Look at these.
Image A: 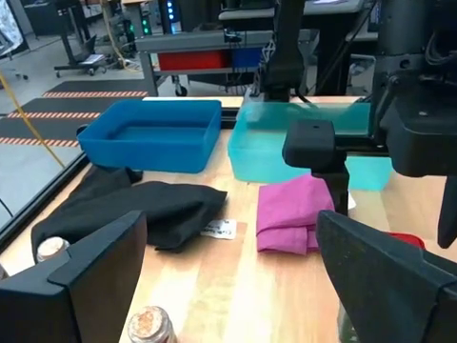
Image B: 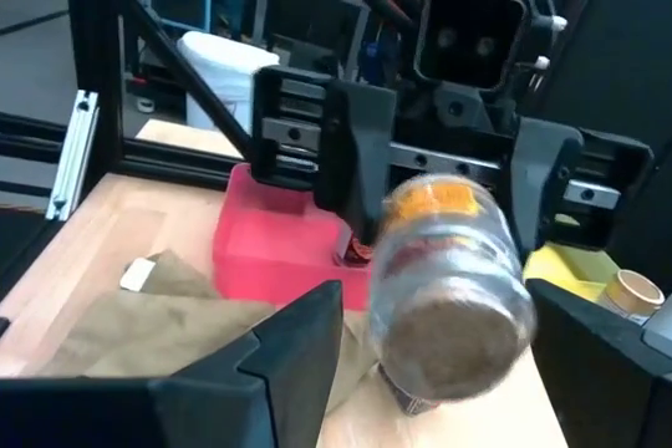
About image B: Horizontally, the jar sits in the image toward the right.
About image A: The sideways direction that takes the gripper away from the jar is right.
